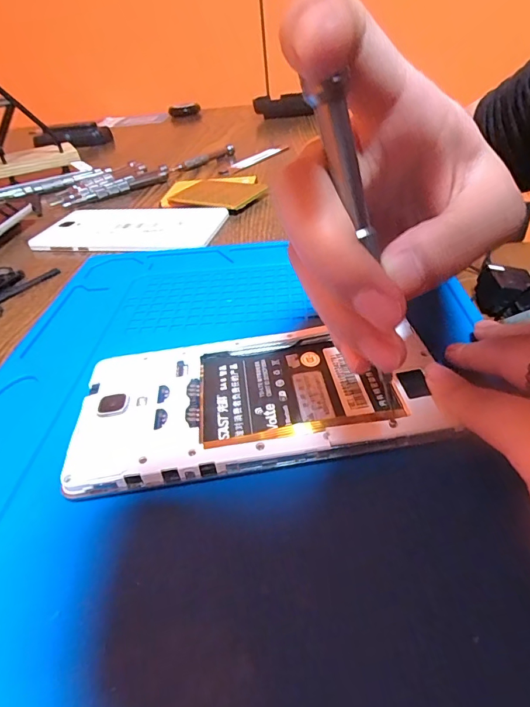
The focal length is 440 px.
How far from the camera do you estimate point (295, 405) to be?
0.167 m

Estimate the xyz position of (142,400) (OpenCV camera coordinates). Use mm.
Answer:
(-48, 18, 171)

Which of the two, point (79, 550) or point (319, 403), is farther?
point (319, 403)

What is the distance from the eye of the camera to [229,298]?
0.246m

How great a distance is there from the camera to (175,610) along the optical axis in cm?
11.8

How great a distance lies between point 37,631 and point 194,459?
60 millimetres

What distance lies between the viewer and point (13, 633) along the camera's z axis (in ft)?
0.380

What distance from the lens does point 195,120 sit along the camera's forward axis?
2.576 feet

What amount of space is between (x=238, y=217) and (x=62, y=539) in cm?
27.8

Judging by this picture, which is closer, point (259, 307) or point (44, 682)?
point (44, 682)

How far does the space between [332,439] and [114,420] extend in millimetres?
80

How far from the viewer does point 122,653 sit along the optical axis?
0.360 ft

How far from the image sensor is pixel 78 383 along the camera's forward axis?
0.647 feet

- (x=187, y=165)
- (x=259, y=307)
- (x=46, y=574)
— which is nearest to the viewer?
(x=46, y=574)

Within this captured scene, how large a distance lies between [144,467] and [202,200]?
0.279 meters

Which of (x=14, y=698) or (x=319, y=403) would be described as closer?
(x=14, y=698)

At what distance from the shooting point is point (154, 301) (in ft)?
0.825

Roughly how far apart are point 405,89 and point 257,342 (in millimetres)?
113

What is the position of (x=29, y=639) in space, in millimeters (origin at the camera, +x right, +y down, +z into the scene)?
(-61, 74, 114)

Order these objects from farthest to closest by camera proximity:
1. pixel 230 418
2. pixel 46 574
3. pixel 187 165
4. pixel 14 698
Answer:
pixel 187 165 → pixel 230 418 → pixel 46 574 → pixel 14 698

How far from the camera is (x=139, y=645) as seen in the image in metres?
0.111

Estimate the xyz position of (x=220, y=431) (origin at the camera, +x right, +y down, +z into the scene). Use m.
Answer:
(-0.017, 0.028, 0.160)
